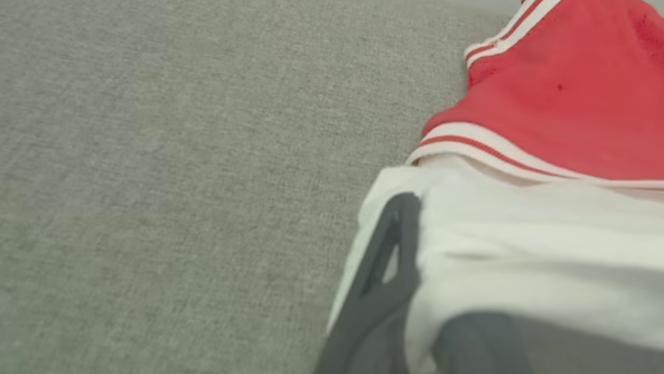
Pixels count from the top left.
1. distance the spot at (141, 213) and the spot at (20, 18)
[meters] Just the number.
0.118
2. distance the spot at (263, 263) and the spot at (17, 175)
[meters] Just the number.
0.078
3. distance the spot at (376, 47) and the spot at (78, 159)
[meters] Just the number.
0.128
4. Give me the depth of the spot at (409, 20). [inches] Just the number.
10.8
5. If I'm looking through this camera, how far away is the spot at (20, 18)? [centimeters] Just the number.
23.8
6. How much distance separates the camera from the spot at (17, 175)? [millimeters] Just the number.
180
